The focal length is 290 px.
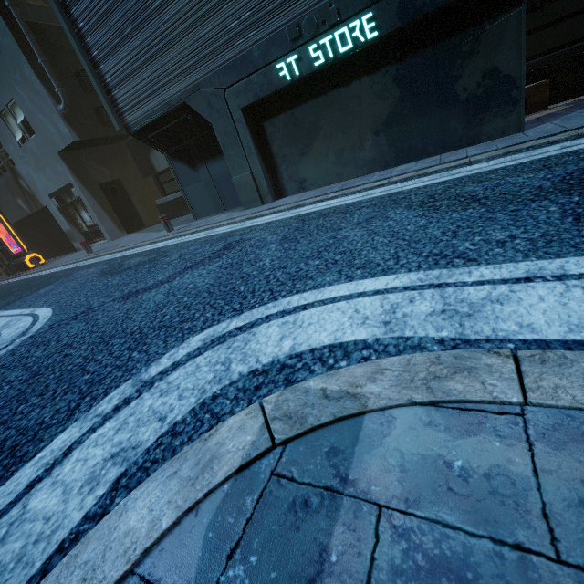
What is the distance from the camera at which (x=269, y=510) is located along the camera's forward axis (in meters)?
1.02

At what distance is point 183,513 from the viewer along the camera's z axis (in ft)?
3.59

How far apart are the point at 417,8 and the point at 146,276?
20.2 feet

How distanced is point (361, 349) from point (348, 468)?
2.25 feet

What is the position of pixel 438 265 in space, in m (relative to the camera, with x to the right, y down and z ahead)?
(1.06, -0.20, 2.12)

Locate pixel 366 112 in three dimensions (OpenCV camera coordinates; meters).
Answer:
(1.49, -3.60, 5.87)

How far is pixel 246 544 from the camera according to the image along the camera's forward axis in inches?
37.4

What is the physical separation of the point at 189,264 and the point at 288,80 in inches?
170

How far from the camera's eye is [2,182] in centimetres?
1516

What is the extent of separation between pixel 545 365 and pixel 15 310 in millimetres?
8493

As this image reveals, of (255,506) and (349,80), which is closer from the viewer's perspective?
(255,506)

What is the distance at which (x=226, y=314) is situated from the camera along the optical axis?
8.39 feet

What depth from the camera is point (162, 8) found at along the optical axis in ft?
20.3

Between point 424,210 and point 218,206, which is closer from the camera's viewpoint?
point 424,210

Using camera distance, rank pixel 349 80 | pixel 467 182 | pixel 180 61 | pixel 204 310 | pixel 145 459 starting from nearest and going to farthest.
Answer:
pixel 145 459 → pixel 204 310 → pixel 467 182 → pixel 349 80 → pixel 180 61

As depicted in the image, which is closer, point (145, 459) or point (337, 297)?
point (145, 459)

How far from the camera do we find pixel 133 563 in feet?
3.27

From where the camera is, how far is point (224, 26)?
5891mm

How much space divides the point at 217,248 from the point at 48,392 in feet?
10.5

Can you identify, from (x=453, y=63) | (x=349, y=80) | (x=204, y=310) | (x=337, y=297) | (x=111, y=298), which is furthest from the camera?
(x=349, y=80)

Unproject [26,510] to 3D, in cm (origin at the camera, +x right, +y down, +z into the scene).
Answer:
(-125, 102, 137)

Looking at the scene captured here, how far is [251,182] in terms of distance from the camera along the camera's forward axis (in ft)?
24.3

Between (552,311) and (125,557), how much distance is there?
80.3 inches
